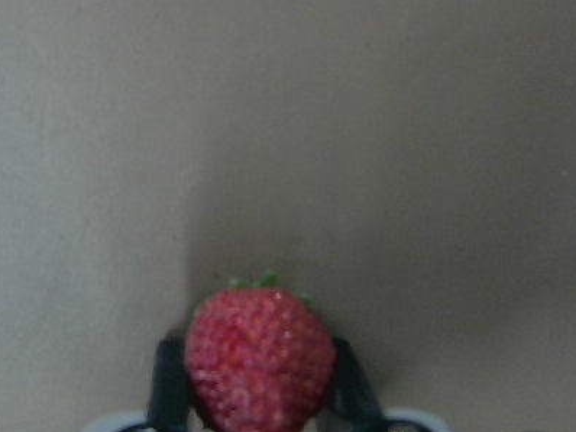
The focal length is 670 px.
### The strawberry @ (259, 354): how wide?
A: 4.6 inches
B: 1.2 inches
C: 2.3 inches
B

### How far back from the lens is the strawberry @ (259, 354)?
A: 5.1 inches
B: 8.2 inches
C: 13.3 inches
A

